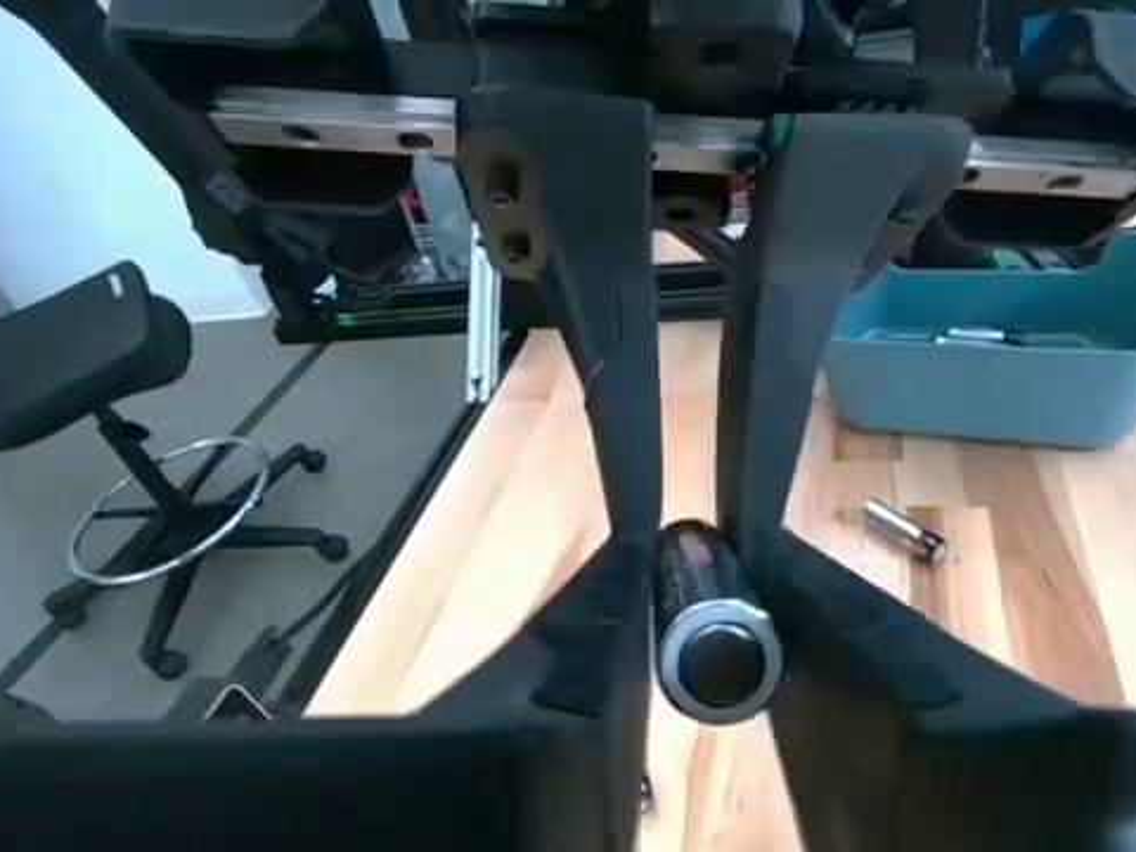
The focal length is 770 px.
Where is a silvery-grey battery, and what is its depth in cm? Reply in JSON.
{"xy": [888, 521], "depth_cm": 42.9}
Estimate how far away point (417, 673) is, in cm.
41.8
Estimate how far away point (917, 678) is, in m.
0.063
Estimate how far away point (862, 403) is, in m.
0.483
